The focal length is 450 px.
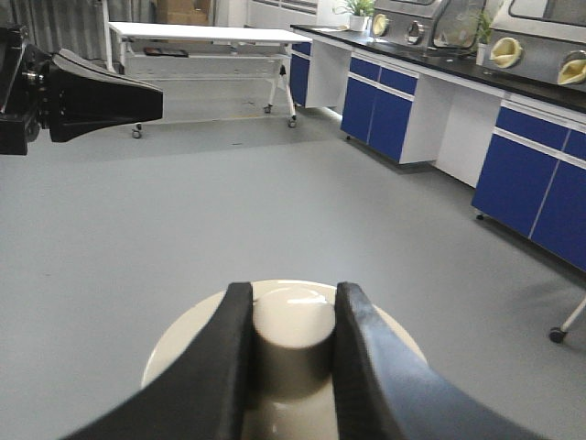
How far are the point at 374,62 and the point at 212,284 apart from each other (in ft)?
6.687

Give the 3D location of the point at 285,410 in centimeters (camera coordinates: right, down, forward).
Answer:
(-0.3, 4.8, 10.4)

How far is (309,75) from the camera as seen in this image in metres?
3.941

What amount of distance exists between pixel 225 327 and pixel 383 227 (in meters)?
2.324

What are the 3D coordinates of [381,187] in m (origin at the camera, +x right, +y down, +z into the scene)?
(0.535, -0.104, 2.837)

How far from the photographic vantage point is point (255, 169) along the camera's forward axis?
2906mm

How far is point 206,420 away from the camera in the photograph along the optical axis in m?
0.067

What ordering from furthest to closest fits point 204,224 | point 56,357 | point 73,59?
point 204,224
point 56,357
point 73,59

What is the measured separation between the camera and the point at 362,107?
10.818 ft

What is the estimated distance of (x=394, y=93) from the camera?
9.749 ft

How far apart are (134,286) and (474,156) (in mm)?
2173

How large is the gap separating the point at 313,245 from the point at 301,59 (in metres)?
2.352

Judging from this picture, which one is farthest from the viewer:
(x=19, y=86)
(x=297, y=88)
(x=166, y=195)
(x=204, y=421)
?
(x=297, y=88)

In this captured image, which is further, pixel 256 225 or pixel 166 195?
pixel 166 195

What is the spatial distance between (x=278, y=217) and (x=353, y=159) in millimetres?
1079

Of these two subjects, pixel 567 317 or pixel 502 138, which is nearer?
pixel 567 317

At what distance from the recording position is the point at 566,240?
206.3cm

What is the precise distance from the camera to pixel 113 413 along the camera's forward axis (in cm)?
6.8

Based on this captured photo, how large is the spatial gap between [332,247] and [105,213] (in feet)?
3.700

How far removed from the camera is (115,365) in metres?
1.408

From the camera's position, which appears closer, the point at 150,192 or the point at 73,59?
the point at 73,59

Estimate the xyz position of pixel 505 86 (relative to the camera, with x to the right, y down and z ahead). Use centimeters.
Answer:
(102.6, -57.6, 222.8)

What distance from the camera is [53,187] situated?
7.890 feet
